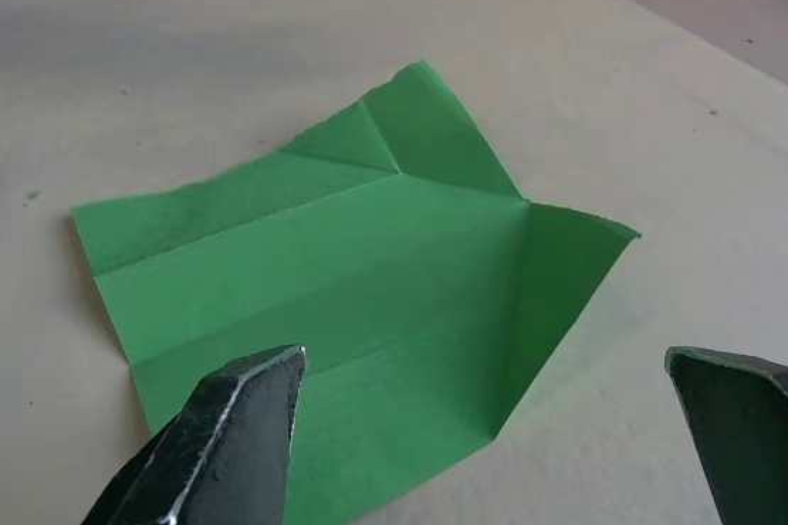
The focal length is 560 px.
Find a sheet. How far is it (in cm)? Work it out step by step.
Pixel: (341, 315)
Edge pixels: (141, 400), (579, 213)
Span in pixels = √((579 - 141)² + (400 - 213)²) = 476 px
True span ≈ 14.3 cm
Distance from the camera = focal length · true span / span in pixels = 560 · 14.3 / 476 = 16.8 cm
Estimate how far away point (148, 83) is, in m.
0.23
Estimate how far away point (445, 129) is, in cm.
20.9
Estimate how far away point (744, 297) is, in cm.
16.3
